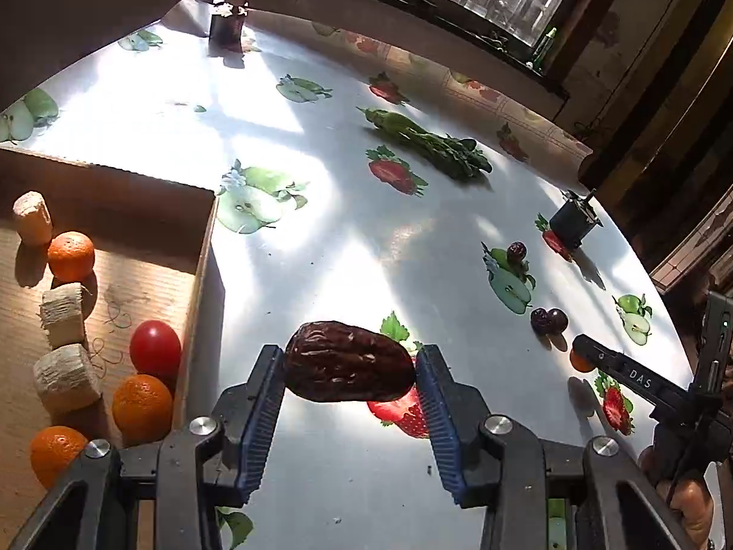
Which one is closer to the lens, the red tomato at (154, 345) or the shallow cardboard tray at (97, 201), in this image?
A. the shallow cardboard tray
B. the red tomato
B.
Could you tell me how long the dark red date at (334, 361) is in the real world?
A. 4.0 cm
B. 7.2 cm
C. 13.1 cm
A.
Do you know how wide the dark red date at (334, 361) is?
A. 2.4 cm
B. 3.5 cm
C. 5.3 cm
A.
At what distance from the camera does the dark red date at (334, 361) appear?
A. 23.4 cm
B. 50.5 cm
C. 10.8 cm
C.
